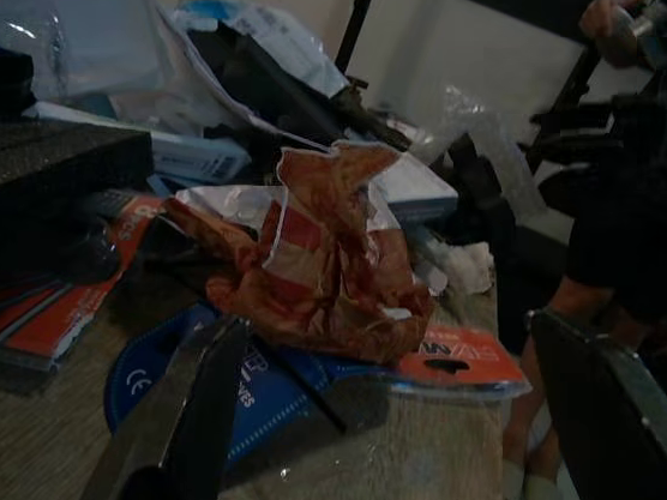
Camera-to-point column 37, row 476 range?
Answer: Its depth is about 6.1 inches.
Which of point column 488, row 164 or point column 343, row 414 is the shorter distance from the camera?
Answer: Point column 343, row 414 is closer.
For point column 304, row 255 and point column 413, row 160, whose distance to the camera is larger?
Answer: That's point column 413, row 160.
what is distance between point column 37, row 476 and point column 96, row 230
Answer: That's roughly 4.7 inches.
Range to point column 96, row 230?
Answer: Its depth is about 9.5 inches.
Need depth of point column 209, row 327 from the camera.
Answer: Point column 209, row 327 sits about 3.8 inches away.
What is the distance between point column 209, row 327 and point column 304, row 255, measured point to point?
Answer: That's roughly 4.7 inches.
